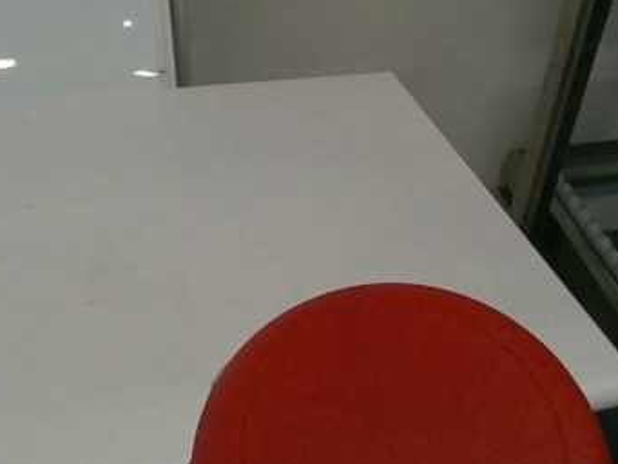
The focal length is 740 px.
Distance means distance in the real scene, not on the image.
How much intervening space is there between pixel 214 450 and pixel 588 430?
0.035 m

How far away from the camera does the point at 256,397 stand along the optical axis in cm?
7.0

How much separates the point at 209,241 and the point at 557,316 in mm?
277

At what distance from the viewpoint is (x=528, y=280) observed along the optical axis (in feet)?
1.918

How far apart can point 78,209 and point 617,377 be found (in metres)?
0.440

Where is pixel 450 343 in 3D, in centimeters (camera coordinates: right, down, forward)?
(1.4, 1.1, 7.3)

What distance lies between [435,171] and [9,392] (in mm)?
420

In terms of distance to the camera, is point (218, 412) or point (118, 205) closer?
point (218, 412)

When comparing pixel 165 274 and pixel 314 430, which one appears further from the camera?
pixel 165 274

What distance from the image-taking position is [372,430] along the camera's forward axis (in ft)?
0.222

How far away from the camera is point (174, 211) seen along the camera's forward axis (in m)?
0.628

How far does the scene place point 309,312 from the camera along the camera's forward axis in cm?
7.6

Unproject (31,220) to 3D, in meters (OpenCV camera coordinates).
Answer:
(-0.228, -0.010, 0.607)

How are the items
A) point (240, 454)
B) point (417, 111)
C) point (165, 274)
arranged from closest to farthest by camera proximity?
point (240, 454) → point (165, 274) → point (417, 111)

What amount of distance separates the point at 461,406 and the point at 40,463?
0.414 meters

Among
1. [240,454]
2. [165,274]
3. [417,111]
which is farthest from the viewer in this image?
[417,111]

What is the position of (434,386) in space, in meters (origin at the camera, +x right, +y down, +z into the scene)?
(0.012, 0.015, 0.070)

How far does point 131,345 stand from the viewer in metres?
0.504

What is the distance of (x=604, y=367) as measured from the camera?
508 millimetres

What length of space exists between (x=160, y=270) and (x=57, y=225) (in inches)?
4.14

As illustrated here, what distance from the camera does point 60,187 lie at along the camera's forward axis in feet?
2.119

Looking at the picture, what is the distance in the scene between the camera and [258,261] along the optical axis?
581 mm

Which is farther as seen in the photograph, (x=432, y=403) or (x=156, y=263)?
(x=156, y=263)
